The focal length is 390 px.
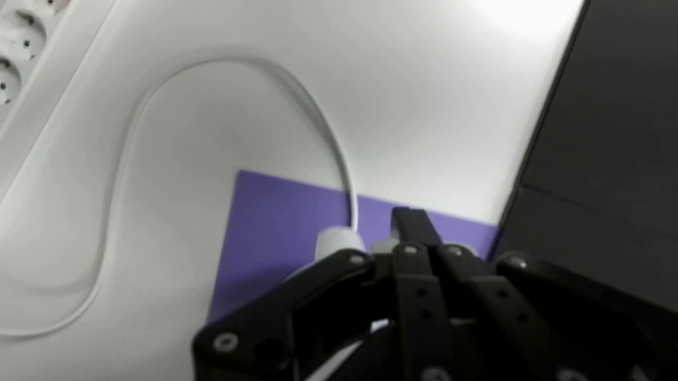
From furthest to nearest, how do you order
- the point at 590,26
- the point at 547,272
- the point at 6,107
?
the point at 590,26
the point at 6,107
the point at 547,272

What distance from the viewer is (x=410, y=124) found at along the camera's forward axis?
14.37 inches

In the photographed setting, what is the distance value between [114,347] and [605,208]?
1.617 feet

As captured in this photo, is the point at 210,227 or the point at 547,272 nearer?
the point at 547,272

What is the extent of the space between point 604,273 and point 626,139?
130 millimetres

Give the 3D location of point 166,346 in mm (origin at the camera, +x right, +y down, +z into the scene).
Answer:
(-170, 150, 379)

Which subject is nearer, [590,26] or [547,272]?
[547,272]

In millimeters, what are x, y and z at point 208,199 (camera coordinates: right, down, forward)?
(-124, 6, 366)

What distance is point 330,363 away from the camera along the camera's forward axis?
0.112 meters

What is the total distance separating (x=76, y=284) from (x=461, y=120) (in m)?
0.398

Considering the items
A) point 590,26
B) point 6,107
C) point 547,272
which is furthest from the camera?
point 590,26

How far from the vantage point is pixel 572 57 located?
0.361 m

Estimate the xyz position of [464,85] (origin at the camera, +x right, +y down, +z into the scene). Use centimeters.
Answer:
(11.5, -10.0, 36.3)

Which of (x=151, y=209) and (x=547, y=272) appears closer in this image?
(x=547, y=272)

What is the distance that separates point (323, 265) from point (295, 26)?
295mm

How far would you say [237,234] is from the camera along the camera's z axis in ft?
1.213

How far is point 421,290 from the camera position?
0.324 ft

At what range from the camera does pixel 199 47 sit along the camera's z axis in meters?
0.352

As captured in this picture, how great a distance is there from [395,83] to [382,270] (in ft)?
0.886

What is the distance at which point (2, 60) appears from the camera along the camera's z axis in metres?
0.318

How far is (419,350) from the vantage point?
76 millimetres

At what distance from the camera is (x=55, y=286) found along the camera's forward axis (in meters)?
0.370

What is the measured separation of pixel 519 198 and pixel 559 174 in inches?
1.72
